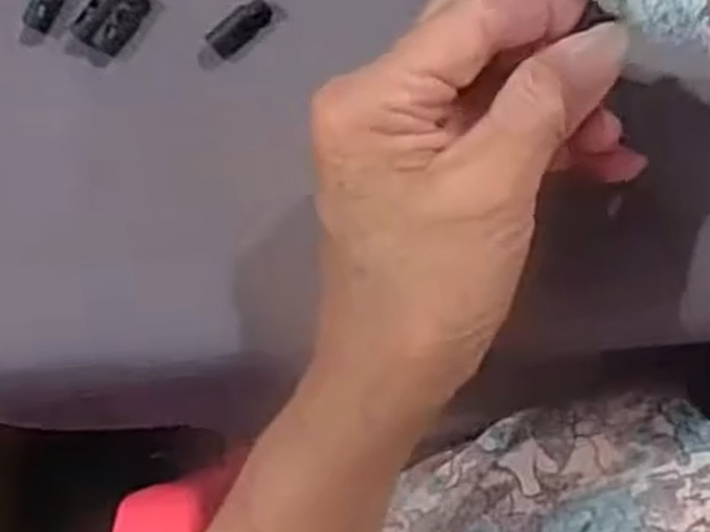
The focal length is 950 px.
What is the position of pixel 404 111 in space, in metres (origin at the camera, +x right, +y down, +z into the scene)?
(0.013, -0.039, 0.246)

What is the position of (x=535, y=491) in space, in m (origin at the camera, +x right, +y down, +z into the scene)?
(0.068, 0.085, 0.351)

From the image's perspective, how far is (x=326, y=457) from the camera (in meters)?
0.252

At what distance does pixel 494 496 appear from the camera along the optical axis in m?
0.354

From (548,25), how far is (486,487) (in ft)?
0.586

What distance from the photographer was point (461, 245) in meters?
0.240

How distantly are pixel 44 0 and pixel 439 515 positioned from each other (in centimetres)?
23.8

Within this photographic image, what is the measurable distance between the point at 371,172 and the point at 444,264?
0.030 metres

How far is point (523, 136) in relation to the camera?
0.798ft

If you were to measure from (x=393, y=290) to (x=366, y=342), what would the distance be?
1.6 cm

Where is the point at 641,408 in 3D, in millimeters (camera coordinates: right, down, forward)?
(104, 52, 337)

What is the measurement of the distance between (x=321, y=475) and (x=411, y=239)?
6.7cm

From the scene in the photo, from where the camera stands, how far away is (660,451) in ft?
1.086

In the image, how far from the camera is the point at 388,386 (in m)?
0.245

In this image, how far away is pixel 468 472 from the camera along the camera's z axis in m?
0.365

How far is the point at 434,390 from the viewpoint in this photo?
0.803 feet

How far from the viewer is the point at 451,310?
24.1 centimetres
